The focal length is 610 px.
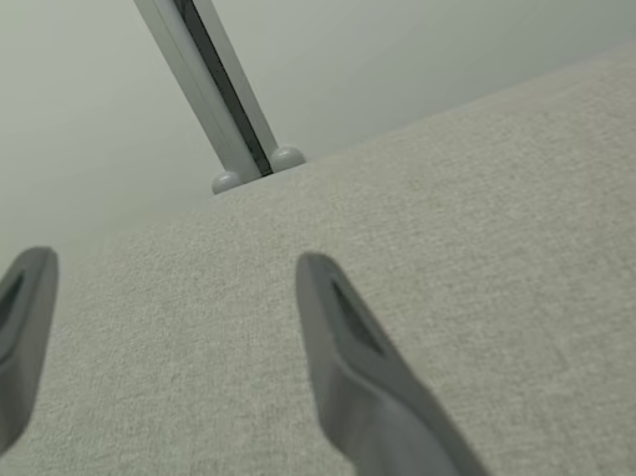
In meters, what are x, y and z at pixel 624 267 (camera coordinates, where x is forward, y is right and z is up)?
(0.243, 0.107, -0.011)

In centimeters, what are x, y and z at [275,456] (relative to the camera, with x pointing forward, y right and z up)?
(22.1, -1.5, -7.9)

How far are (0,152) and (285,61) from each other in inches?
14.13

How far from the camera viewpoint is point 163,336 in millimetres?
301

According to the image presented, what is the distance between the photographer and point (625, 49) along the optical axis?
395 millimetres

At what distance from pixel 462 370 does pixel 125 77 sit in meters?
0.548

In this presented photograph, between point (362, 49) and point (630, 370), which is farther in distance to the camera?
point (362, 49)

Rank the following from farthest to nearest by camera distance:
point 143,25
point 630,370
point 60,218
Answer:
point 60,218, point 143,25, point 630,370

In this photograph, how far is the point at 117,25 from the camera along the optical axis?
24.43 inches

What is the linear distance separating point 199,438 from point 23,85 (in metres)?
0.557

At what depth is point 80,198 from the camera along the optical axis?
2.386 ft

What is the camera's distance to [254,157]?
29.05 inches

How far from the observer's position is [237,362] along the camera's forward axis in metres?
0.267

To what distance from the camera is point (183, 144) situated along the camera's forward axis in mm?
703

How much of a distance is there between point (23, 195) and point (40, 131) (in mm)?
97

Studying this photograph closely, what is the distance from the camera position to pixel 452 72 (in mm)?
684

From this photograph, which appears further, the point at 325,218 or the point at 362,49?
the point at 362,49

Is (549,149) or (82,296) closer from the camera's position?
(549,149)

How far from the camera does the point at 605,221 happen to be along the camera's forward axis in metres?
0.266

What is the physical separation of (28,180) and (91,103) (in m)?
0.138

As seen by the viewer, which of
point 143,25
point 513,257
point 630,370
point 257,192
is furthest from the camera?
point 143,25

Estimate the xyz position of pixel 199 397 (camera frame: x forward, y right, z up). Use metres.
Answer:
(0.256, -0.050, -0.068)

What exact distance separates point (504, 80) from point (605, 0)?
112 millimetres
